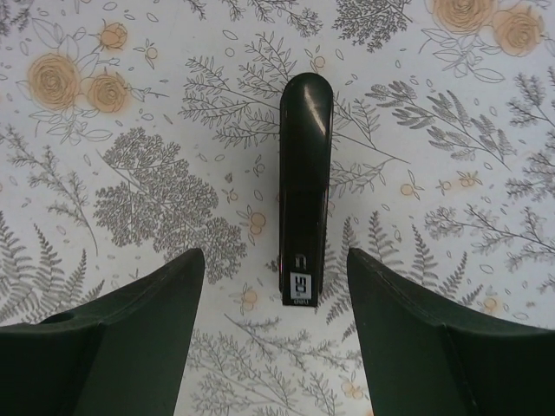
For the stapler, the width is 2.8 cm.
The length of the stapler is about 14.2 cm.
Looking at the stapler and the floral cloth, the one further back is the floral cloth.
